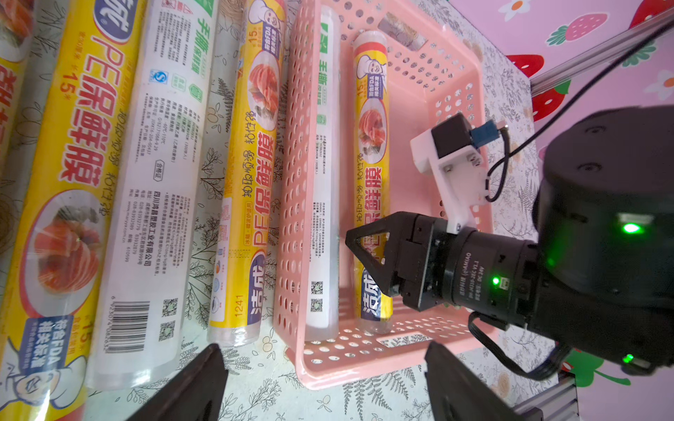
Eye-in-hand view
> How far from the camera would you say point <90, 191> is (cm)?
14.2 cm
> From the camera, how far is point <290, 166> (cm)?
20.9 cm
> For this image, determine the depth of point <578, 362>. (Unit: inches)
20.7 in
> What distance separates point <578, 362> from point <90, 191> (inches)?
34.0 in
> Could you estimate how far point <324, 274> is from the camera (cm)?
20.4 cm
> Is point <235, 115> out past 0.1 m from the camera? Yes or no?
Yes
